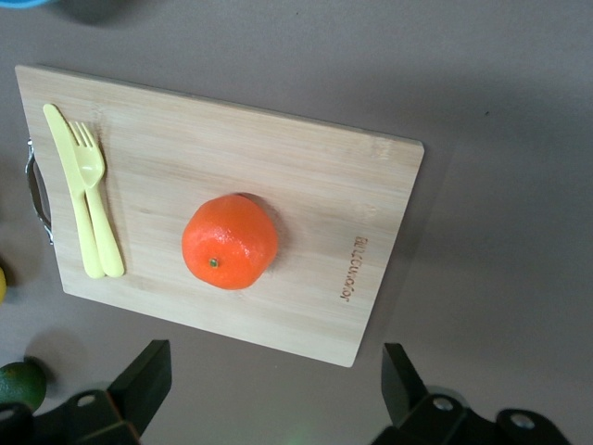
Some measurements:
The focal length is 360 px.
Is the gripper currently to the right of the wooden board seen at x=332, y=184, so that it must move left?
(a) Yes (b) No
b
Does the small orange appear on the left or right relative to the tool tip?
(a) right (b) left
b
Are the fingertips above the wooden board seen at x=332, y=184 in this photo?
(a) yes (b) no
b
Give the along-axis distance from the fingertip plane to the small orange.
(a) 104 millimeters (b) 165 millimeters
a
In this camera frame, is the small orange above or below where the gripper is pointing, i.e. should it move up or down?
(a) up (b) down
a
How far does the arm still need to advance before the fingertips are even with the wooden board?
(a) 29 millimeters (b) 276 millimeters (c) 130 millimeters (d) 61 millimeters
c
